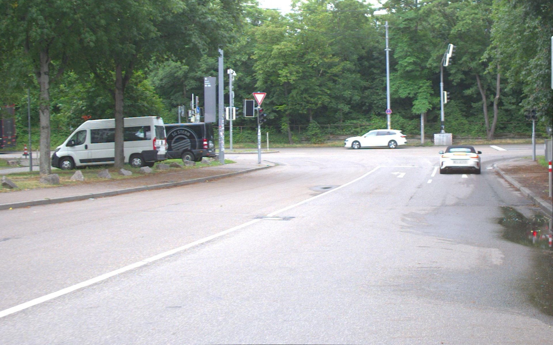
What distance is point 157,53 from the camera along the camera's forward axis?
40103mm

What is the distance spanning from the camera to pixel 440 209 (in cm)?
2374

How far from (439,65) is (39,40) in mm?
47763

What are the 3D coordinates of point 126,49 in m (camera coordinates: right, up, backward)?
(-5.65, 4.53, -37.70)

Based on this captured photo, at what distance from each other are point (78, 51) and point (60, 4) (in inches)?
88.2

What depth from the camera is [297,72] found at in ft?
258

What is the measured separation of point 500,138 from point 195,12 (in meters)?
45.2

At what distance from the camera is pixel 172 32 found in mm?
40117

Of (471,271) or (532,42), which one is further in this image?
(532,42)

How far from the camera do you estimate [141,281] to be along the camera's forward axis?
11.2 m

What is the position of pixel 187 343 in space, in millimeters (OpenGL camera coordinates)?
(-683, -1368, -7770)

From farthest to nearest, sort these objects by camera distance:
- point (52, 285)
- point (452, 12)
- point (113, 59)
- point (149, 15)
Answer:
point (452, 12) > point (113, 59) > point (149, 15) > point (52, 285)

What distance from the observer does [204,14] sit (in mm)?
39182

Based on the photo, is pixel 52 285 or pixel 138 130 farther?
pixel 138 130

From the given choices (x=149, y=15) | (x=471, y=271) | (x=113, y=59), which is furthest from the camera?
(x=113, y=59)

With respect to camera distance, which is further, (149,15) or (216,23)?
(216,23)

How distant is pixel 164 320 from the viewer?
8.63 meters

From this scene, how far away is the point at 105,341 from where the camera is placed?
7688 millimetres

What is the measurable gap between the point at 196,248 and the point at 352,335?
6.80 m

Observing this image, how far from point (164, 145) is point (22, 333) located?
38580 mm

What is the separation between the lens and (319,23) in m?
78.2

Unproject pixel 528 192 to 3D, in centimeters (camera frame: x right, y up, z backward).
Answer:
(786, -74, -3059)

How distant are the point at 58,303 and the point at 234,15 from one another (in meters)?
32.1
